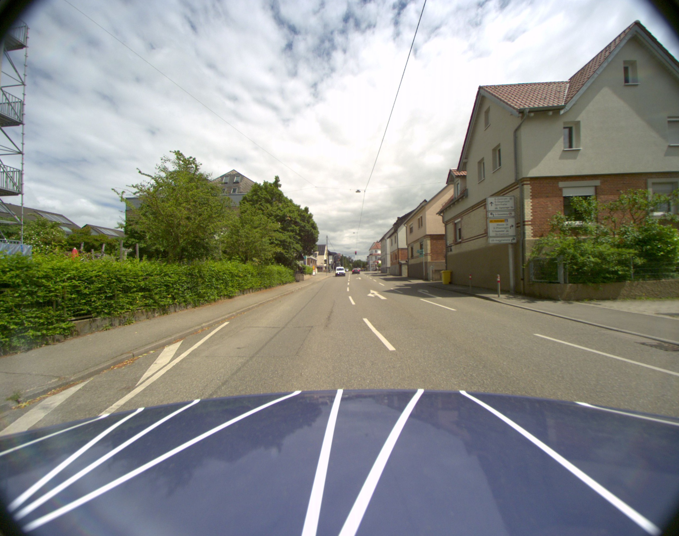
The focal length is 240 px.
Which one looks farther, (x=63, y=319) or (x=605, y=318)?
(x=605, y=318)

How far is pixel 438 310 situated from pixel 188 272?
31.1 feet

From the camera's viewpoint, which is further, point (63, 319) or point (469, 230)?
point (469, 230)

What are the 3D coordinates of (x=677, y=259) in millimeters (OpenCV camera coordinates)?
(13159, -432, 9312)

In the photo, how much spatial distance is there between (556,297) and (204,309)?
13.7 metres

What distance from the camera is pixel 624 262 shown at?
8.94 metres

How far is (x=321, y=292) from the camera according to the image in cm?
1675

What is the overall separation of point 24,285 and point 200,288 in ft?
16.9

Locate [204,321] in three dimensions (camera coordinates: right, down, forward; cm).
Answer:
(-425, 158, 745)

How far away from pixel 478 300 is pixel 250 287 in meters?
11.9

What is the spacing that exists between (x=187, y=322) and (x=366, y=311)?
5834mm

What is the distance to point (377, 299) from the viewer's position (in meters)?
11.8

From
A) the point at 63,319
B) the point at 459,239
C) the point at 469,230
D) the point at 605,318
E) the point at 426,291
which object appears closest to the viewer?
the point at 63,319

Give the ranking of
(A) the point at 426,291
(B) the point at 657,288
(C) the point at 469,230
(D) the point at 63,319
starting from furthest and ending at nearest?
(C) the point at 469,230 > (A) the point at 426,291 > (B) the point at 657,288 > (D) the point at 63,319

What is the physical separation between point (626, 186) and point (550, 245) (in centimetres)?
522

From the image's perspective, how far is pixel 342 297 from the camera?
1275 cm

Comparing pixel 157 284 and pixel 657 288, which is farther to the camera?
pixel 657 288

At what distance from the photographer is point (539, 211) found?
10679 millimetres

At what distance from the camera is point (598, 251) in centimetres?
843

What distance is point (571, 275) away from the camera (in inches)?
378

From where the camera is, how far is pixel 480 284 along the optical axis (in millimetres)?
14623

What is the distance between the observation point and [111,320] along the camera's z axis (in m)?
5.96

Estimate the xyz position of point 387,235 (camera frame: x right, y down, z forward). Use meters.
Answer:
(10.47, -7.91, 53.85)
